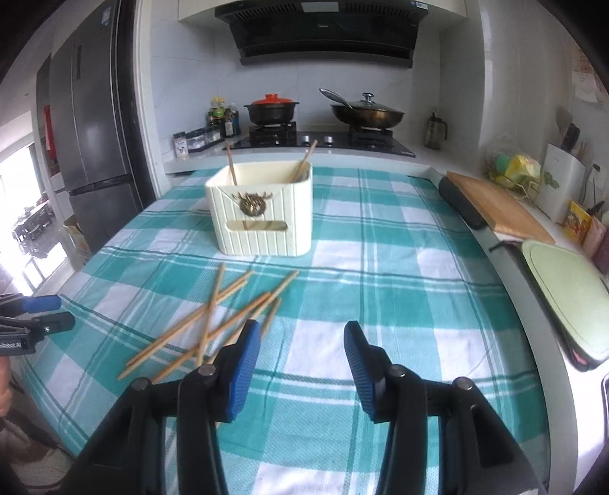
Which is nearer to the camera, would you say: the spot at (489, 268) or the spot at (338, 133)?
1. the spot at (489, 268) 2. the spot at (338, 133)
1.
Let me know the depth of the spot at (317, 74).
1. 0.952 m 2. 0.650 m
1.
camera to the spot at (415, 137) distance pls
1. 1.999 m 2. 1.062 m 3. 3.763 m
2.
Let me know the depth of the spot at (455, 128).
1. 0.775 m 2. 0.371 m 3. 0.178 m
1.
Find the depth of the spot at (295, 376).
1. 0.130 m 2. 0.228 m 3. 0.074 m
2.
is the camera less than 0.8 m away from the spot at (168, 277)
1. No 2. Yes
2.
